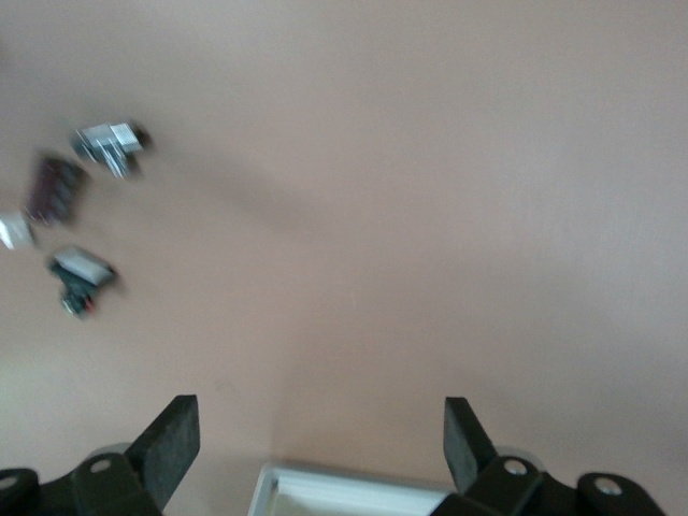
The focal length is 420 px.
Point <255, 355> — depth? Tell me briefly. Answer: Around 43.5 cm.
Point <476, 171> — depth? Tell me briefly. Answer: Somewhere near 36.3 cm.
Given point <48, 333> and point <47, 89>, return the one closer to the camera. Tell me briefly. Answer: point <47, 89>
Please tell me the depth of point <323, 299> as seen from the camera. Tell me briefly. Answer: Roughly 41.0 cm.
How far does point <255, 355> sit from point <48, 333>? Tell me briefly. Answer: About 22.9 cm apart.
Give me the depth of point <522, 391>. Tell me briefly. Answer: 42.2 cm or so.
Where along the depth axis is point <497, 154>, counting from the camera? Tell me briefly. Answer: I'd say 35.8 cm.
